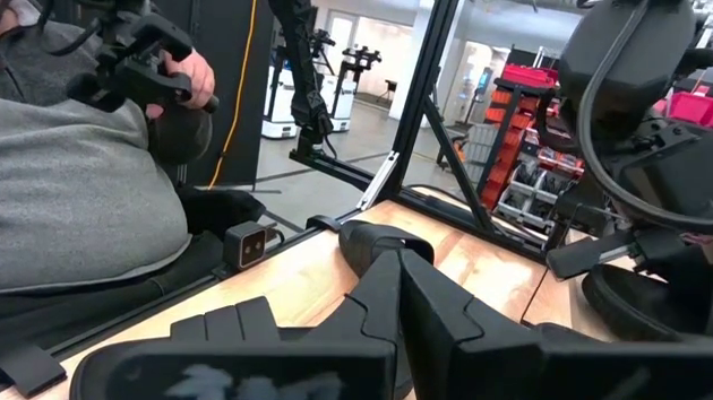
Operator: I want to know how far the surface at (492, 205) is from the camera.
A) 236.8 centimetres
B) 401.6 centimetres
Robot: A)
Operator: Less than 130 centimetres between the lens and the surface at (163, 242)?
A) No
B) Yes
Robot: B)
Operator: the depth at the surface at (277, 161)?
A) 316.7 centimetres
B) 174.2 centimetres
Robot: A)
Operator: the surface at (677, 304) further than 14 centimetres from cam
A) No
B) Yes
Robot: B)
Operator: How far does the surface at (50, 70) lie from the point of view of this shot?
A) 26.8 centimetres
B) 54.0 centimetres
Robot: B)
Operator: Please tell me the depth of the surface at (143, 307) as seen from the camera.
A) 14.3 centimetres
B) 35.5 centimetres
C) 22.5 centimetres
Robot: B)
